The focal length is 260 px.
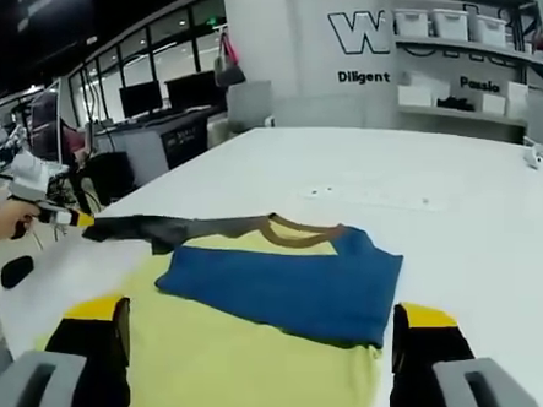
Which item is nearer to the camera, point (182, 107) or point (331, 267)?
point (331, 267)

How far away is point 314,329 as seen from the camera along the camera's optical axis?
0.243m

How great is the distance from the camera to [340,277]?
0.302 m

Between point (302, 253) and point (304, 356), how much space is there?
0.160 m

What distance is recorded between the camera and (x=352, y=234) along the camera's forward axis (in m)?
0.369

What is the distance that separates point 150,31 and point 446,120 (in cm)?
448.7

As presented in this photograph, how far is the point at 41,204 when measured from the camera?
30.8 centimetres

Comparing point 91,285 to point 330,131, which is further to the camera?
point 330,131

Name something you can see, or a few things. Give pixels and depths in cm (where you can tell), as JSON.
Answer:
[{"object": "blue sleeve", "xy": [277, 285], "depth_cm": 30.7}, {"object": "dark grey sleeve", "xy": [162, 228], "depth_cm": 44.0}, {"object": "wide white table", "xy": [486, 234]}]

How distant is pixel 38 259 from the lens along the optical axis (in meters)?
0.381

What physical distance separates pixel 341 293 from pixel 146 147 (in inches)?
88.36

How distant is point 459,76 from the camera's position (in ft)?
5.876

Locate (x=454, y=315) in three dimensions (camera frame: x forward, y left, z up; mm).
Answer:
(218, -207, -129)

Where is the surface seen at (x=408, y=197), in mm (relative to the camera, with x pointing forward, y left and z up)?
(457, -269, 7)

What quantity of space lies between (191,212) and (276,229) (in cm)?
19.5

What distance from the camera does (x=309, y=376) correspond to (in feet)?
0.650

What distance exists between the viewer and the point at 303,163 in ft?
2.245

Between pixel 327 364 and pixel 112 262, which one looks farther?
pixel 112 262
